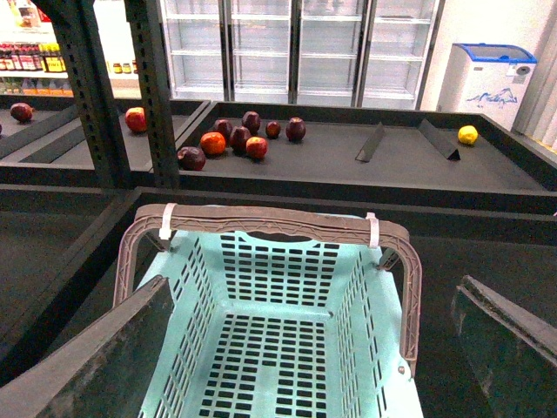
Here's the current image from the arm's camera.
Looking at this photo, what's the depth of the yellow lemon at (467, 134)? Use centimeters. 133.0 cm or so.
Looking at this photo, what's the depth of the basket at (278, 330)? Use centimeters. 57.6 cm or so.
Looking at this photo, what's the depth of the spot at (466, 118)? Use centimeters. 146.0 cm or so.
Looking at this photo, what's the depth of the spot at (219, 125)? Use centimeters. 131.7 cm or so.
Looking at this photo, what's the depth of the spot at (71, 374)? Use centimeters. 6.2 cm or so.
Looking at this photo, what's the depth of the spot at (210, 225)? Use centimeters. 34.0 cm or so.
